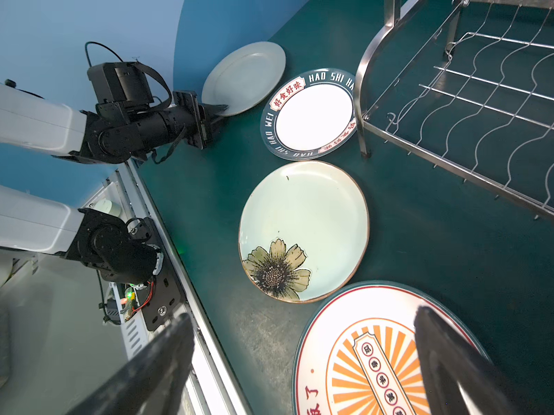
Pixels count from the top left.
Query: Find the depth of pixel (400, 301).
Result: 26.4 cm
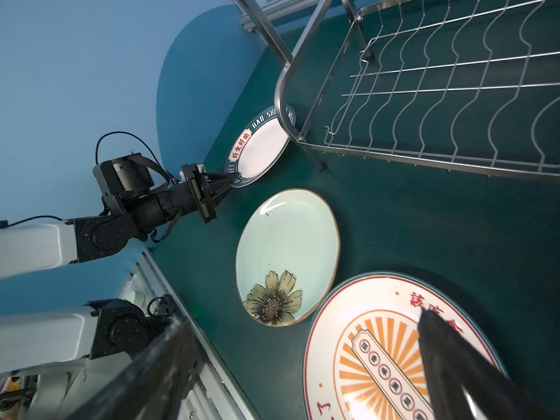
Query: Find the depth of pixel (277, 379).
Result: 33.5 cm
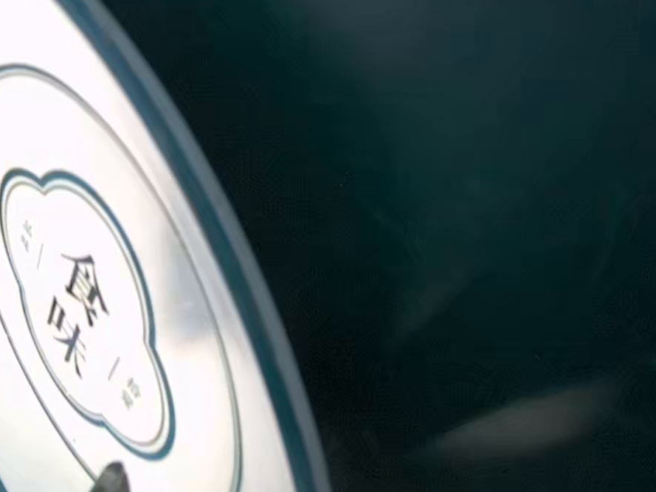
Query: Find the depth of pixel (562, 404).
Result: 7.4 cm
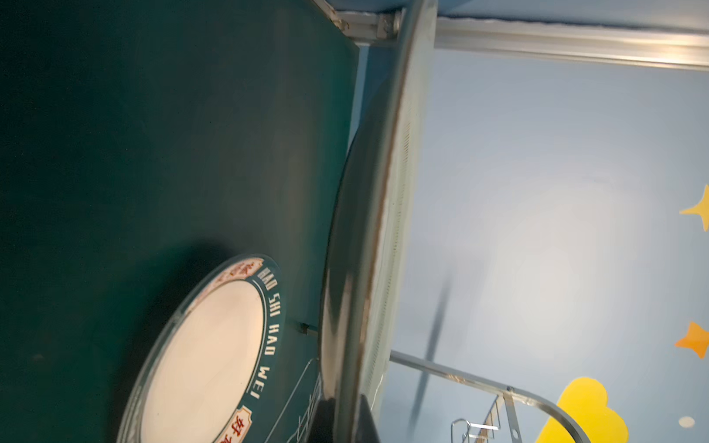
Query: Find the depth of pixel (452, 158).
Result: 49.1 cm
